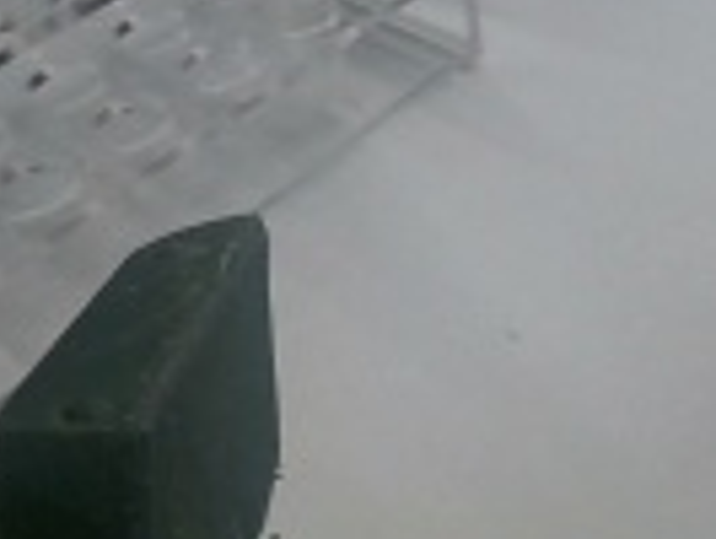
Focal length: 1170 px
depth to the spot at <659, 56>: 290 mm
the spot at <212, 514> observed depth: 86 mm
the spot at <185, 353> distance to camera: 84 mm
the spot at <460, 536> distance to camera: 203 mm
